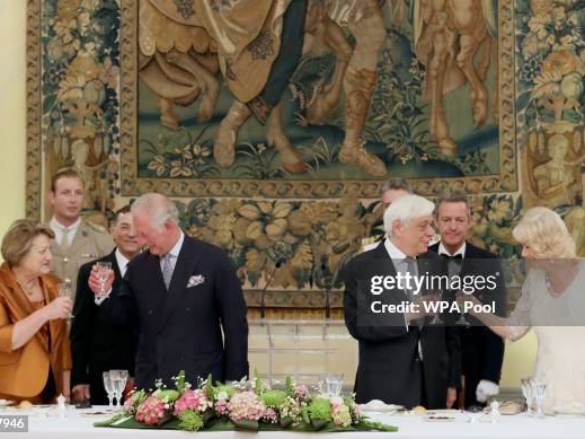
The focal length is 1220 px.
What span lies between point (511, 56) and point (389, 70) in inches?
36.4

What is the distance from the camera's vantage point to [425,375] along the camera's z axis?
19.3 feet

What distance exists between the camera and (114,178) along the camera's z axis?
9300 millimetres

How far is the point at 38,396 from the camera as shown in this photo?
6.20m

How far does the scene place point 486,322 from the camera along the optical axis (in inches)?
240

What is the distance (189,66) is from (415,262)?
3936mm

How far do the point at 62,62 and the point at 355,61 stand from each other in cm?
224

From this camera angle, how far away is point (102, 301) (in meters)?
6.09

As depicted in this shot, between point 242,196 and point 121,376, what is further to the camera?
point 242,196

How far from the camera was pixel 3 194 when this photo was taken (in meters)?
9.29

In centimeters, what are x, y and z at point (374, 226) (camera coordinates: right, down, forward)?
(63, 5, 929)

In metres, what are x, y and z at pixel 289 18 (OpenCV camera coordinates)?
(-0.03, -1.55, 9.41)

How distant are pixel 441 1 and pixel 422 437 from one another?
5161mm

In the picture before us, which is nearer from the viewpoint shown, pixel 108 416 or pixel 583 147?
pixel 108 416

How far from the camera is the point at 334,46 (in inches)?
370

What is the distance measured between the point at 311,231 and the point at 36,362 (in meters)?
3.52

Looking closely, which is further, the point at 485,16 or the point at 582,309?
the point at 485,16

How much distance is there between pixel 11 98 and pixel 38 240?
3.31 metres

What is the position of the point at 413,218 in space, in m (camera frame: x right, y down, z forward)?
(0.58, -0.01, 5.91)

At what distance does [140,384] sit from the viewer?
604 cm

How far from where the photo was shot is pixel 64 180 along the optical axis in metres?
7.80
